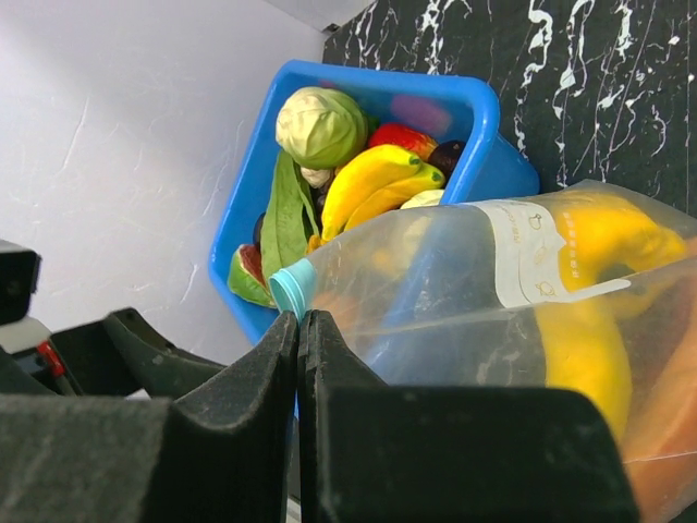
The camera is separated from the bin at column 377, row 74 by 42.9 cm.
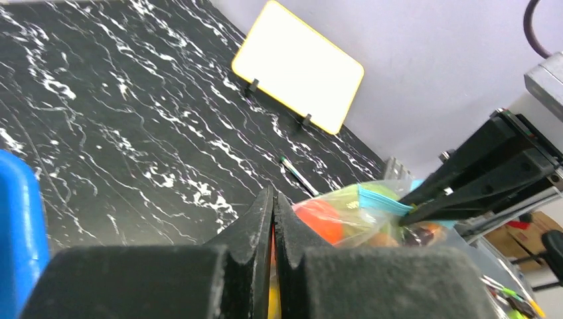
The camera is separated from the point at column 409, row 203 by 28.1 cm.
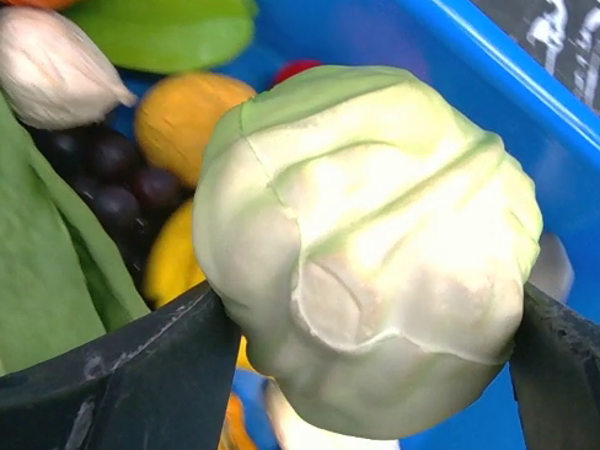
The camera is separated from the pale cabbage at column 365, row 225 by 9.9 cm.
